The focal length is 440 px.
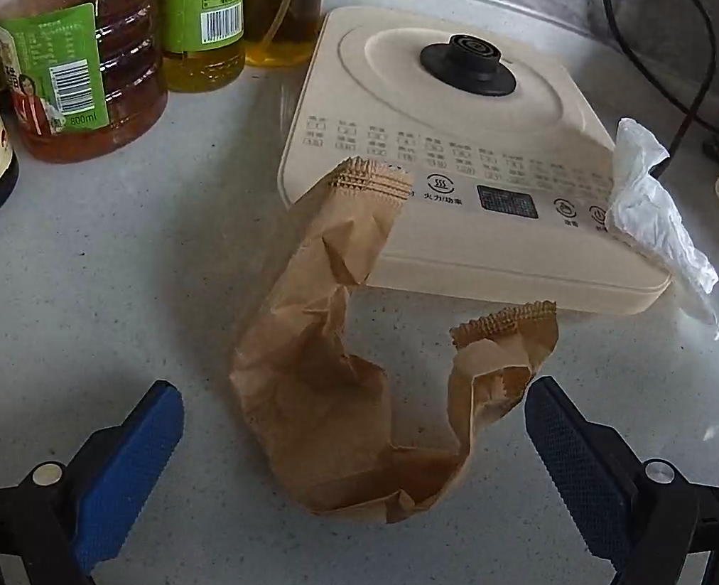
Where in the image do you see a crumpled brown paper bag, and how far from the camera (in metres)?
(346,369), 0.121 metres

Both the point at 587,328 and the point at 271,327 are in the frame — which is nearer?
the point at 271,327

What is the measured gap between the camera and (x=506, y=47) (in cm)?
25.2

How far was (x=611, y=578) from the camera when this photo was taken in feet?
0.345

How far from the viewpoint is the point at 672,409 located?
146 mm

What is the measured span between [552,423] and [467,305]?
0.221ft

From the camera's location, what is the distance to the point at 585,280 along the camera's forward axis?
0.139 metres

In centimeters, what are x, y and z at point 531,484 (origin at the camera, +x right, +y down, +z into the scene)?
(5.5, 6.2, 12.3)

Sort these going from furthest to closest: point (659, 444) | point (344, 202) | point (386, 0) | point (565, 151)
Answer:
point (386, 0) → point (565, 151) → point (659, 444) → point (344, 202)

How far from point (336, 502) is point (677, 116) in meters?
0.404

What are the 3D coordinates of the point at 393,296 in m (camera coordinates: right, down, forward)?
(0.012, 0.001, 0.155)

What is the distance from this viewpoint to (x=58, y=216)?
0.150 metres

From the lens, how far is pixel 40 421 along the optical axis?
106 mm

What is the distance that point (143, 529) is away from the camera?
0.098 meters

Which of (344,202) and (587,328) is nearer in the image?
(344,202)

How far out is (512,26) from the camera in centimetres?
26.2

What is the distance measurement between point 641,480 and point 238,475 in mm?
101

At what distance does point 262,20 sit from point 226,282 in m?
0.165
